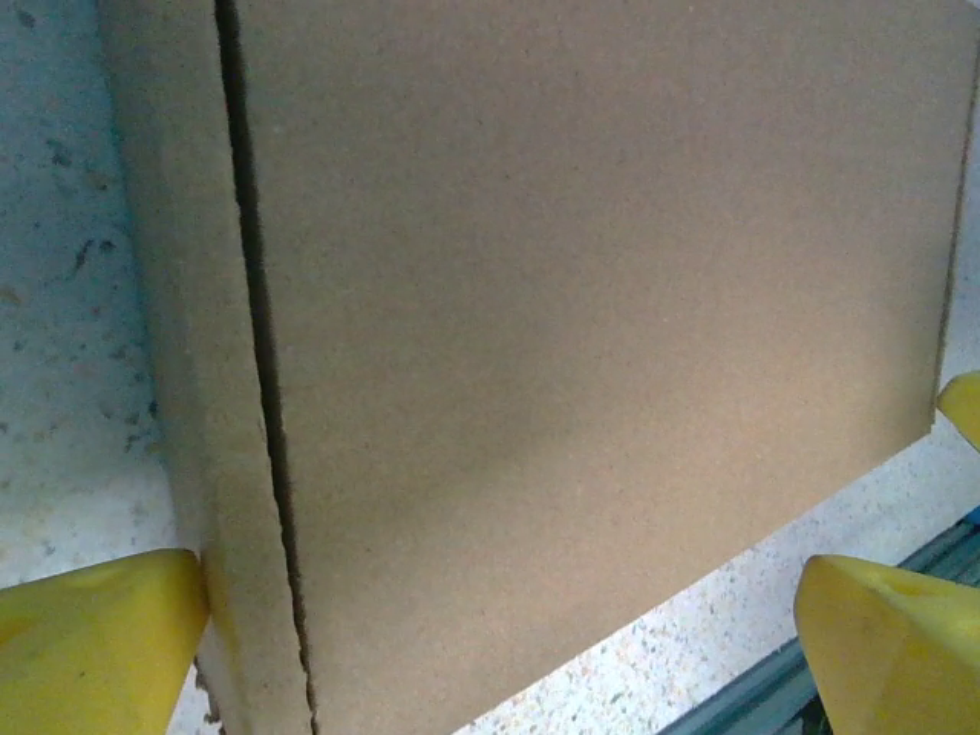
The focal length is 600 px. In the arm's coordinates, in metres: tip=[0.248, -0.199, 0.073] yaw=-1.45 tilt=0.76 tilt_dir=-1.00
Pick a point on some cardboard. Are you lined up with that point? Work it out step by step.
Cardboard: pixel (597, 267)
Where the gripper would land if lowered straight down: (403, 525)
Gap right in the image ≈ 0.050 m
Gap up in the image ≈ 0.049 m
Image right, in the arm's axes = (cos(yaw), sin(yaw)) = (cos(-1.45), sin(-1.45)) = (0.121, -0.993)
Image up, in the arm's axes = (-sin(yaw), cos(yaw)) = (0.993, 0.121)
Move = gap right · image right + gap up · image up = 0.050 · (0.121, -0.993) + 0.049 · (0.993, 0.121) = (0.055, -0.044) m
New position = tip + move = (0.248, -0.199) + (0.055, -0.044) = (0.303, -0.243) m
Length of the move = √(0.055² + (-0.044)²) = 0.070 m
Lined up (within 0.02 m)? 0.070 ≥ 0.02, so no
